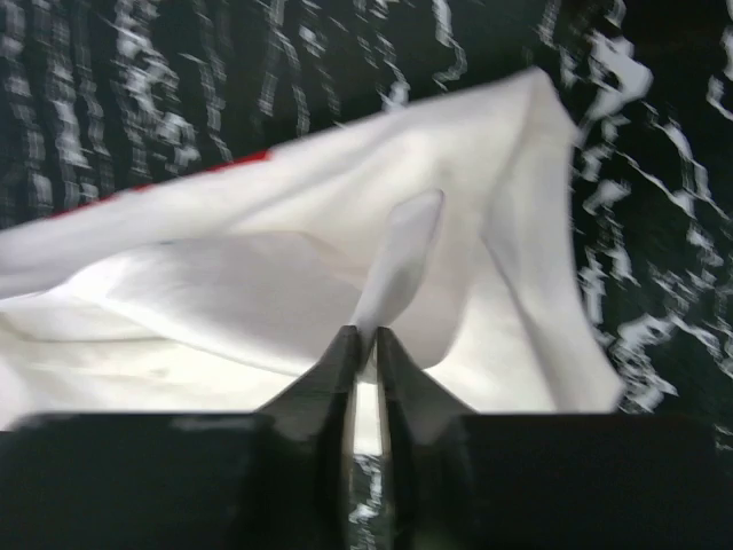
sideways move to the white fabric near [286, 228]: left by 5.8 centimetres
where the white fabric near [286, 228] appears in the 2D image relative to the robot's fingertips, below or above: above
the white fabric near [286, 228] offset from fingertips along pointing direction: 15.3 centimetres
